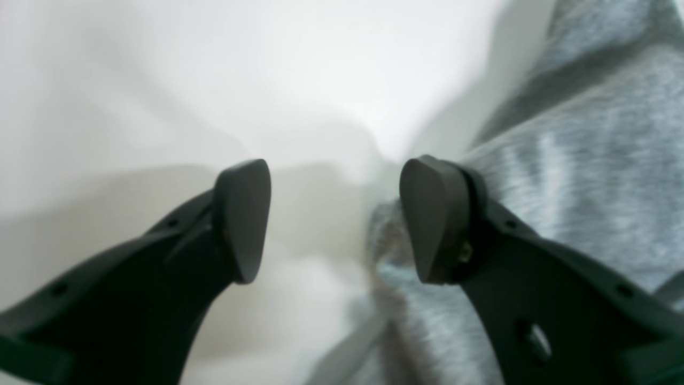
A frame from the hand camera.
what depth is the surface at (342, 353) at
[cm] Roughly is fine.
15 centimetres
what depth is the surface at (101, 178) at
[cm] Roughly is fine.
14 centimetres
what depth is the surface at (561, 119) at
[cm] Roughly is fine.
14 centimetres
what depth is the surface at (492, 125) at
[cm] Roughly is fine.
15 centimetres
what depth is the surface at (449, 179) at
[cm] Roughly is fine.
8 centimetres
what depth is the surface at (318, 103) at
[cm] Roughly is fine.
14 centimetres
